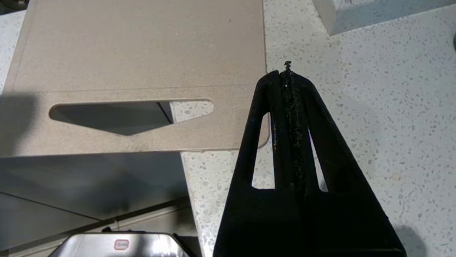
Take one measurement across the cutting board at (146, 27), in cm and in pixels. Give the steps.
True size ≈ 26.2 cm
Endpoints: (22, 27), (263, 27)
Apparent size = 263 - 22 = 241 px
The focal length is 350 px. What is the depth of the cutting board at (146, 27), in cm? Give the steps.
Distance from the camera = focal length × true size / apparent size = 350 × 26.2 / 241 = 38.0 cm
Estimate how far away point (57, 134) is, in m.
0.31
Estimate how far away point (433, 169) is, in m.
0.31
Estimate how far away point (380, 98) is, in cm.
34.2
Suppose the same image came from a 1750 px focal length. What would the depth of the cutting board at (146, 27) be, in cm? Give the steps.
Distance from the camera = focal length × true size / apparent size = 1750 × 26.2 / 241 = 190.2 cm
